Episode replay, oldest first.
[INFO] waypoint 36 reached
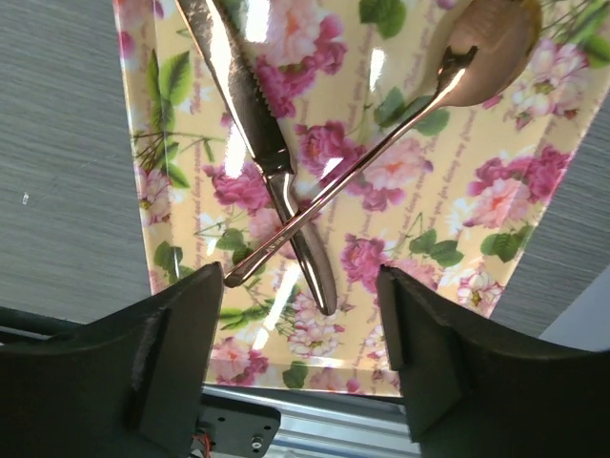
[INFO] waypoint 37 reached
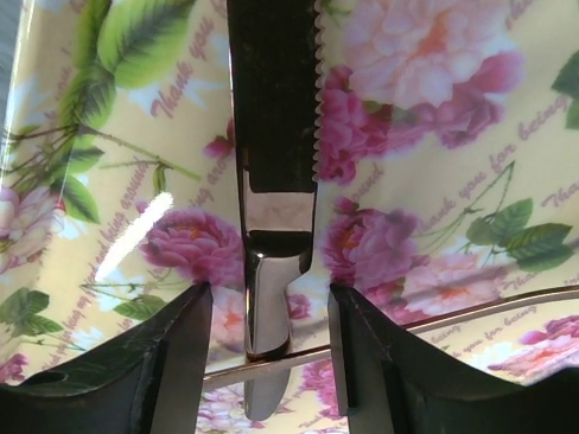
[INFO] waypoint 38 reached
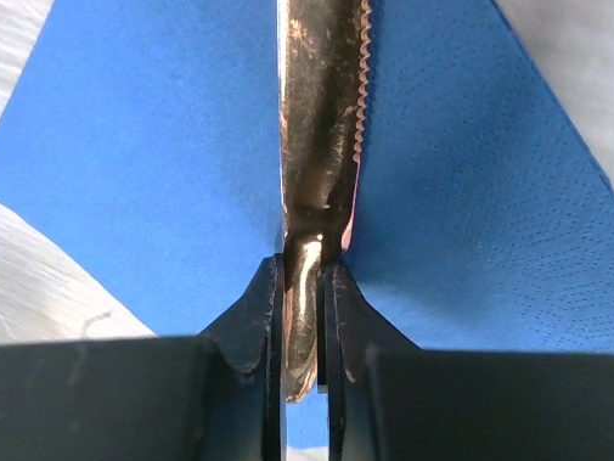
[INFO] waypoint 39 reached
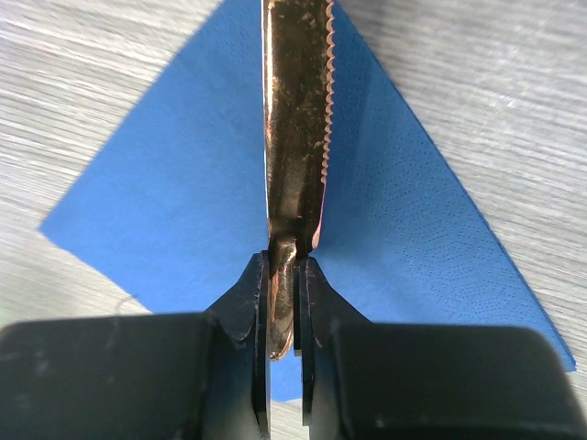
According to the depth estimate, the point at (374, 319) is 7 inches from the camera.
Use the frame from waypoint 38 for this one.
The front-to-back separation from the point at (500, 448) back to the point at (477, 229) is 3 inches.
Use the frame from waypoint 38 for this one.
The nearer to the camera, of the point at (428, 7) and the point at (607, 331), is the point at (428, 7).
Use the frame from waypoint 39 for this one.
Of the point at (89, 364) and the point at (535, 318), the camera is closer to the point at (89, 364).
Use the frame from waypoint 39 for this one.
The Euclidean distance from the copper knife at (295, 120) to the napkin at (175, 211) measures 4 inches.
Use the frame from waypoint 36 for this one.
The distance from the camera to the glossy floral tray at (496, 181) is 8 inches.
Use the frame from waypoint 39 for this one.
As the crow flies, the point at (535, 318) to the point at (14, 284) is 13 inches.
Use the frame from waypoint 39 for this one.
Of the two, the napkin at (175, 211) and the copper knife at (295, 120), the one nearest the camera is the copper knife.
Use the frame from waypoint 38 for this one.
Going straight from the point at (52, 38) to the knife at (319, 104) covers 3 inches.
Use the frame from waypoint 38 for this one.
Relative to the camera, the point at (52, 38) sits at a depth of 5 inches.
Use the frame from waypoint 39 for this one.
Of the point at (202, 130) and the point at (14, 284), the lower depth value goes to the point at (202, 130).
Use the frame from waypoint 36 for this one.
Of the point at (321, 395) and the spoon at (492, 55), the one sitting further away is the point at (321, 395).
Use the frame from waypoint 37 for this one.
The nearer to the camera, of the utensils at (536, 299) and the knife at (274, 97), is the knife.
